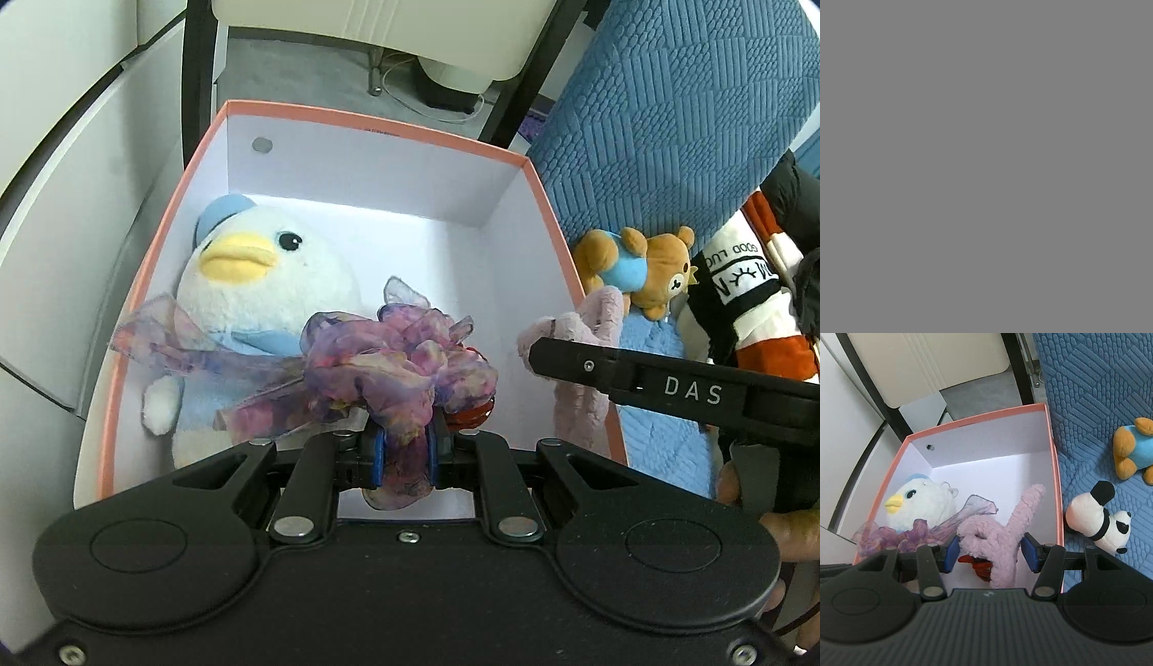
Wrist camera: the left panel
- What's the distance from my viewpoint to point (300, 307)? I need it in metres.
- Approx. 0.220m.
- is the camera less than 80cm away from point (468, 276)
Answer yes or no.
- Yes.
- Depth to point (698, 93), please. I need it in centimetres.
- Approx. 26.7cm.
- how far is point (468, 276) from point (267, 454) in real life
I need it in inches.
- Approx. 13.7in.
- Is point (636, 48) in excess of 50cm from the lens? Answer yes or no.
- No.
